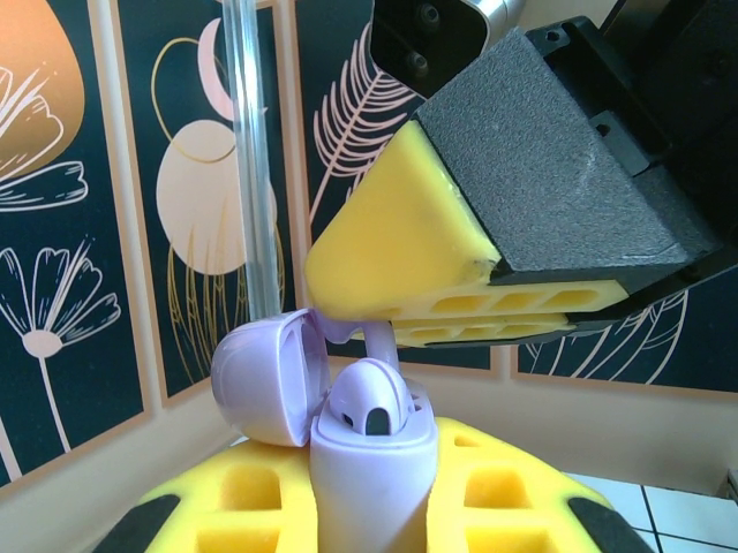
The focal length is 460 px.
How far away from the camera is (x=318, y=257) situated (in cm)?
9.6

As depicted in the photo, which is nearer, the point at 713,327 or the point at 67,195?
the point at 67,195

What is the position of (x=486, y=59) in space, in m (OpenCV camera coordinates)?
(0.023, -0.043, 0.089)

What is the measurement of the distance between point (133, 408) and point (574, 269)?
666mm

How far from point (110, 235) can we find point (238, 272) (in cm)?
25.8

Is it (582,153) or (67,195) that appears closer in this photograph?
(582,153)

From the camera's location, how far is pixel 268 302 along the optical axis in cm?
84.7

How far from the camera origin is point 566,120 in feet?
0.278

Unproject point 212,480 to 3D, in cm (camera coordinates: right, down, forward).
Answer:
(-2.2, 2.9, 6.6)

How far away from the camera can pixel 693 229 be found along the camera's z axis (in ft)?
0.283

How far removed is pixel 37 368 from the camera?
19.63 inches

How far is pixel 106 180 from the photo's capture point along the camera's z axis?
0.571 metres

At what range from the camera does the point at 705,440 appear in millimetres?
623

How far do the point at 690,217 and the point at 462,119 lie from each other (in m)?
0.048

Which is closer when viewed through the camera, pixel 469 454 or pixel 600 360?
pixel 469 454

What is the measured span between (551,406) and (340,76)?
619mm

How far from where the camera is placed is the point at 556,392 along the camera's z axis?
2.268 ft

